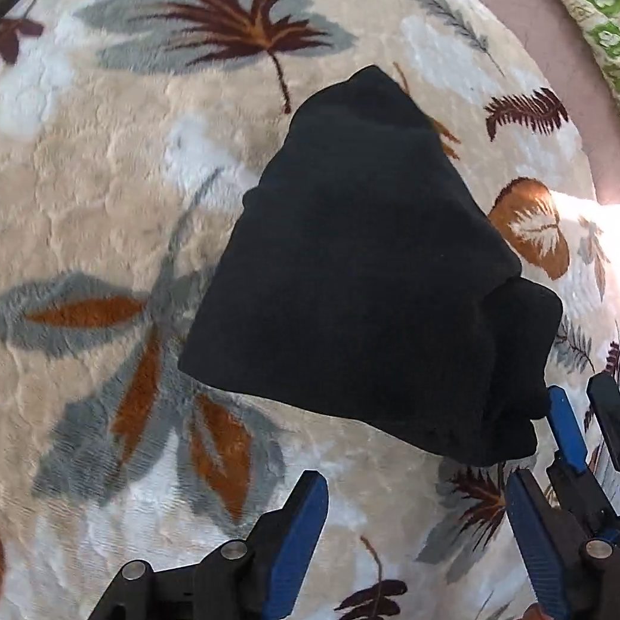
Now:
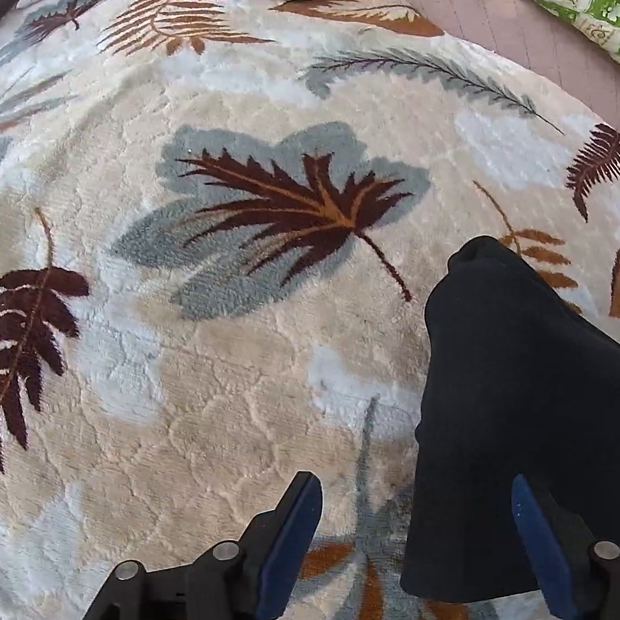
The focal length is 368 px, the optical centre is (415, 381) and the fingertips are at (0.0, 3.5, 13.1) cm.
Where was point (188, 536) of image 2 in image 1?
[5, 253]
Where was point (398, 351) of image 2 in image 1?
[257, 144]
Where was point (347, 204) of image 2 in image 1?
[272, 32]
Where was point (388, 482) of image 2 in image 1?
[200, 251]
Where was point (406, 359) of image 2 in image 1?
[261, 152]
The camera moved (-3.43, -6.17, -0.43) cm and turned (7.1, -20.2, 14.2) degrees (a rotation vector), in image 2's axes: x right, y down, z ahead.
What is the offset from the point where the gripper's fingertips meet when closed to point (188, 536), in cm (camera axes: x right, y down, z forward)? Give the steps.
Same point in image 1: (5, 253)
Lens distortion: too large to triangulate
Depth by eye: about 11.2 cm
Right of the camera: about -8.7 cm
Down from the camera: about 6.0 cm
Offset = (right, down, depth) - fingertips = (-8.7, 6.0, 11.2) - (0.0, 3.5, 13.1) = (-8.7, 2.5, -1.9) cm
Between the fingers? no
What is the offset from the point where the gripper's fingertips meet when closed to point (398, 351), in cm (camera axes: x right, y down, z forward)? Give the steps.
Same point in image 1: (257, 144)
Lens distortion: too large to triangulate
Depth by eye: about 16.6 cm
Right of the camera = (x - centre x) * depth / focal length = (398 - 415) * 16.6 / 368 = -0.8 cm
Down from the camera = (y - centre y) * depth / focal length = (351 - 381) * 16.6 / 368 = -1.4 cm
Offset = (right, down, depth) - fingertips = (-0.8, -1.4, 16.6) - (0.0, 3.5, 13.1) = (-0.8, -4.9, 3.5) cm
Between the fingers? no
